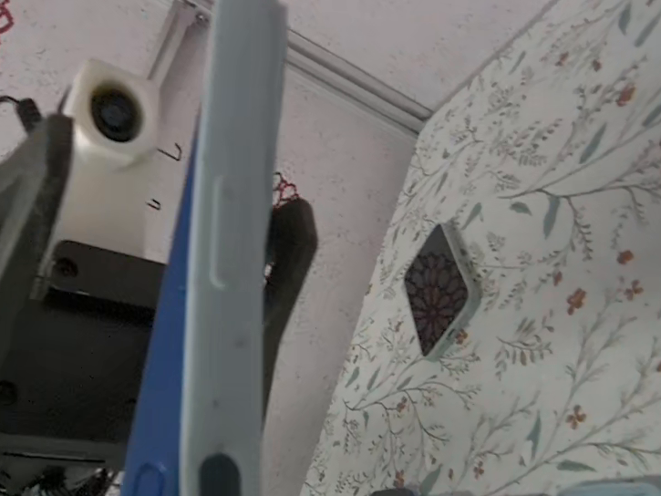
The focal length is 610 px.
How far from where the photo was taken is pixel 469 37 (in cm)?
80.2

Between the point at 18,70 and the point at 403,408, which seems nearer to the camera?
the point at 403,408

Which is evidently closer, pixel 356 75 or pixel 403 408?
pixel 403 408

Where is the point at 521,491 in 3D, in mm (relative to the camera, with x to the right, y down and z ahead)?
(115, 143, 382)

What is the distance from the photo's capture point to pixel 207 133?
0.296 ft

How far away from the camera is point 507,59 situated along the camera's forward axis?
2.350 ft

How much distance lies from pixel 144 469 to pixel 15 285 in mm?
88

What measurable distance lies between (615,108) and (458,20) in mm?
345

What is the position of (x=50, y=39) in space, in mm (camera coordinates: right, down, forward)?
(-377, -257, 807)

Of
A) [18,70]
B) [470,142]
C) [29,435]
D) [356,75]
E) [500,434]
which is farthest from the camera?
[356,75]

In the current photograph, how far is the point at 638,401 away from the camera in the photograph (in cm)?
34.0

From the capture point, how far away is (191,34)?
87.3cm

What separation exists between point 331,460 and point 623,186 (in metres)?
0.403

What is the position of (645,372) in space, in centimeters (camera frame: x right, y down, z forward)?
(16.4, 6.4, 34.5)

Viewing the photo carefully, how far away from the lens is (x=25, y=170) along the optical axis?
145mm

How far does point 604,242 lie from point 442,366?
172 mm

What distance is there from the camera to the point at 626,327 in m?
0.372

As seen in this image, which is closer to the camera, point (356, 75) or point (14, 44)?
point (14, 44)

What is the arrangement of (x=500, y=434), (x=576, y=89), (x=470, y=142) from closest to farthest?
(x=500, y=434), (x=576, y=89), (x=470, y=142)

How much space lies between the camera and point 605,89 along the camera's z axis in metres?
0.510

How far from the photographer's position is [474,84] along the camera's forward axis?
780 millimetres

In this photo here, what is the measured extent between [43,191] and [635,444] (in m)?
0.310

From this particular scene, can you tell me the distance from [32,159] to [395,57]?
0.779 metres
